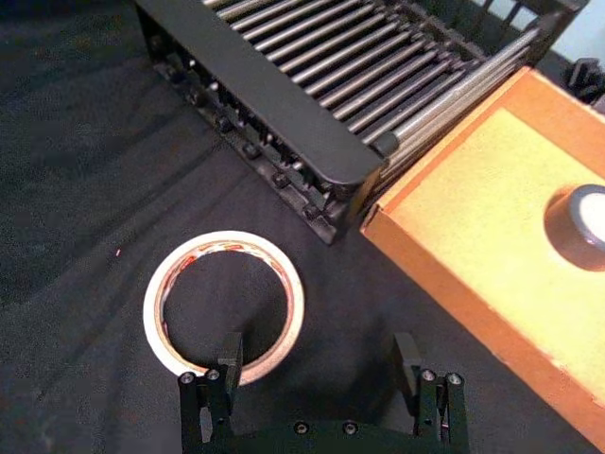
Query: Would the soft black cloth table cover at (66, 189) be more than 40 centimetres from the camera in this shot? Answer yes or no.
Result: No.
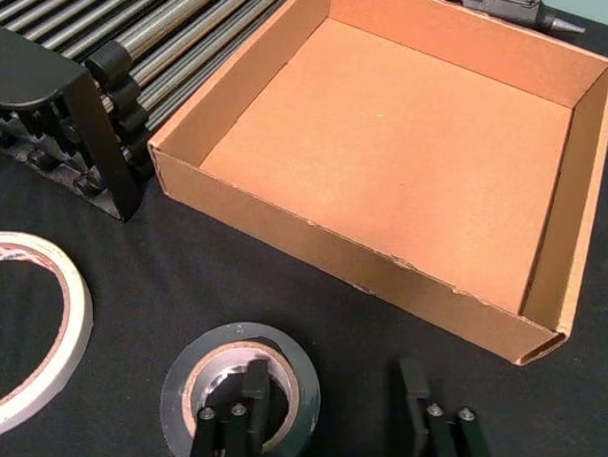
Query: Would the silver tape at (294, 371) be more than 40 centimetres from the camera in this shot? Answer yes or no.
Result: No.
